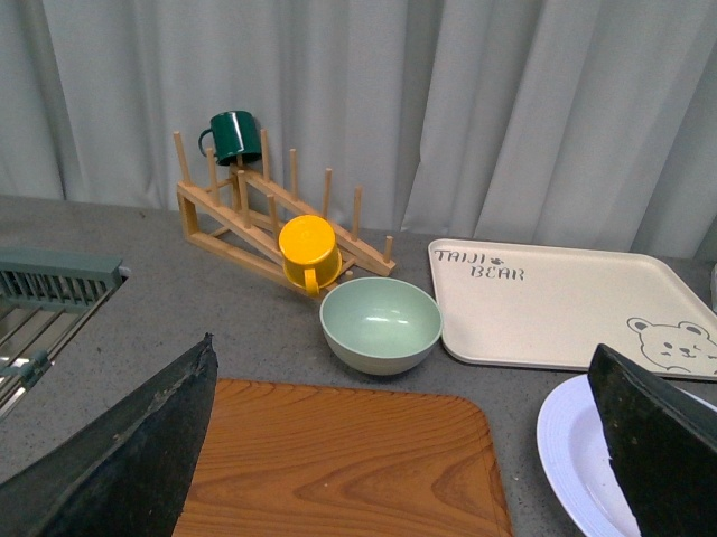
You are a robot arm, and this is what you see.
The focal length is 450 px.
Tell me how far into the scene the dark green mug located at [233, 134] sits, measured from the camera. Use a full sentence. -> The distance from the camera to the dark green mug located at [233, 134] is 0.69 meters.
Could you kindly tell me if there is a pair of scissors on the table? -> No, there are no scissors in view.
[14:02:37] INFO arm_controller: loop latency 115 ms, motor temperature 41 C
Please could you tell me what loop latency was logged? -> 115 ms
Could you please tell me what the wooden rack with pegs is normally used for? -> Holding mugs or cups
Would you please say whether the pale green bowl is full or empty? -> The pale green bowl is empty.
